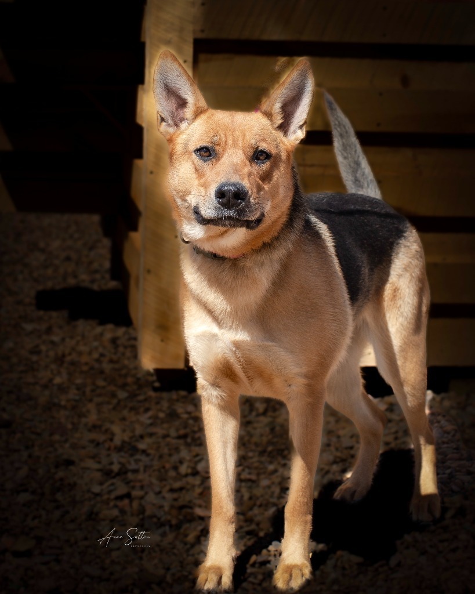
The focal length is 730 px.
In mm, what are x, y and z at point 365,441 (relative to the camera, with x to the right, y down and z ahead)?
(709, 797, 4051)

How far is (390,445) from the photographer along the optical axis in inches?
187

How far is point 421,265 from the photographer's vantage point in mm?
3887

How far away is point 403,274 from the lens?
3.79 m

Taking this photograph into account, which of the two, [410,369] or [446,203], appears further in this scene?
[446,203]

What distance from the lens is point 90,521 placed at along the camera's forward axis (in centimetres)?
401

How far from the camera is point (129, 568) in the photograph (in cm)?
358

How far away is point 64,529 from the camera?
3.90 metres

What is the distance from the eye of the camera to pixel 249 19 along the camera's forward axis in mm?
4590

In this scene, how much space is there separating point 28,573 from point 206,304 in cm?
157

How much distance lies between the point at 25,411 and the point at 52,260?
4013mm

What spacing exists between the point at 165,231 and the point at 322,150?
3.89 ft

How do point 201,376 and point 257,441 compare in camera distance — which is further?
point 257,441

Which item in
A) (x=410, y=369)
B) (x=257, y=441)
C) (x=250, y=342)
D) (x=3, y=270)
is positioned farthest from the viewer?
(x=3, y=270)

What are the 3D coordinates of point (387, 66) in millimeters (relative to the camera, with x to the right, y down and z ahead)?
(987, -1515, 4812)

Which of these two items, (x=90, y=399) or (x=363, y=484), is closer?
(x=363, y=484)

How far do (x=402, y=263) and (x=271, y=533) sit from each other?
159 cm

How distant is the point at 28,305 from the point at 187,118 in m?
4.75

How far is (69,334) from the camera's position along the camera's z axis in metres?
6.70

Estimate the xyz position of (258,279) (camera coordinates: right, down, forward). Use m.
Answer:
(0.09, -0.07, 3.14)

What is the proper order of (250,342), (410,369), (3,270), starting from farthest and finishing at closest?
(3,270) → (410,369) → (250,342)

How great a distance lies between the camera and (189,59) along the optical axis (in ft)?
14.9

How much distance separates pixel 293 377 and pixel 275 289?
388mm
